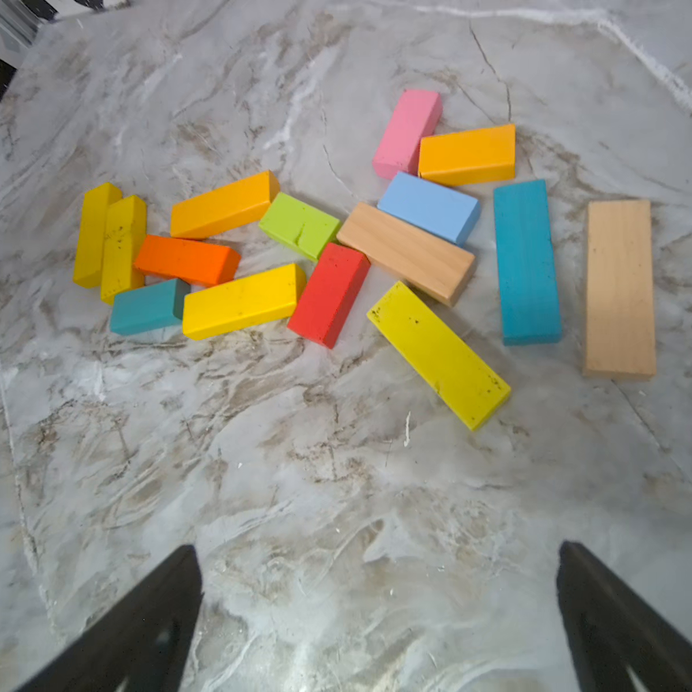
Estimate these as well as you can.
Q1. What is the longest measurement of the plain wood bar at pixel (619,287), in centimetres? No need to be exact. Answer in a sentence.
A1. It measures roughly 9 cm.

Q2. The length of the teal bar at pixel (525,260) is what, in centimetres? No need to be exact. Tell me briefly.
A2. Roughly 9 cm at its longest.

